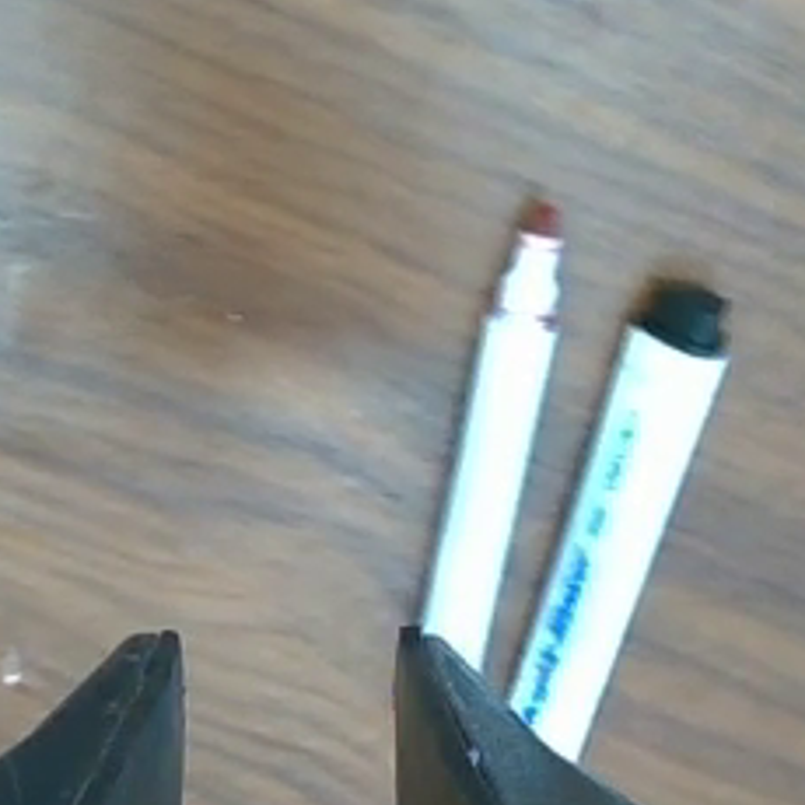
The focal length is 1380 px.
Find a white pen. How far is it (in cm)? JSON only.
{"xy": [663, 393], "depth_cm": 18.9}
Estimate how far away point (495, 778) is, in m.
0.099
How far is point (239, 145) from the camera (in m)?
0.180
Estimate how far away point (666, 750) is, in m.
0.229
